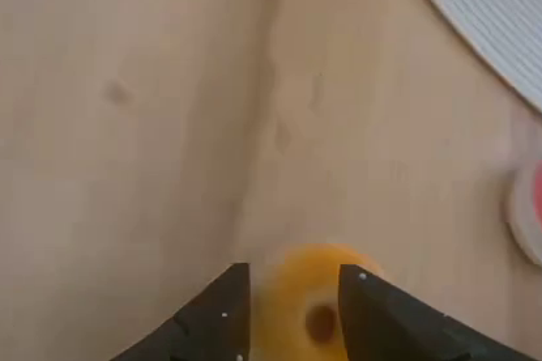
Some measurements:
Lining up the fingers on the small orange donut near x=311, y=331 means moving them 0.1 inches to the right and 0.6 inches down.
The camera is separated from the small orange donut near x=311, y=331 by 4.4 inches.
